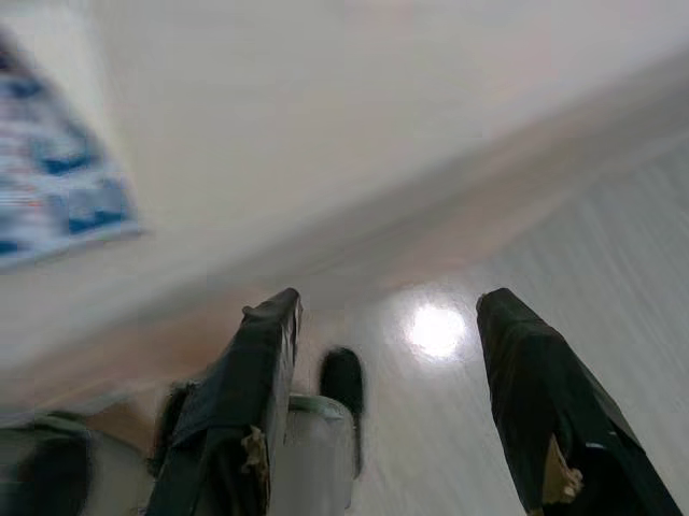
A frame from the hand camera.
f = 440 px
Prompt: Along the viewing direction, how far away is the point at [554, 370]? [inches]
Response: ~2.8in

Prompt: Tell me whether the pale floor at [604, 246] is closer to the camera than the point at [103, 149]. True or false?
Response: false

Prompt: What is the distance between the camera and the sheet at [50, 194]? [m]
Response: ~0.239m

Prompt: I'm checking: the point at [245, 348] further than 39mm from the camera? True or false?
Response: true

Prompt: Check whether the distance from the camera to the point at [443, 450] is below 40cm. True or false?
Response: false

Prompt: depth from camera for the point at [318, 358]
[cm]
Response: ~68.7cm

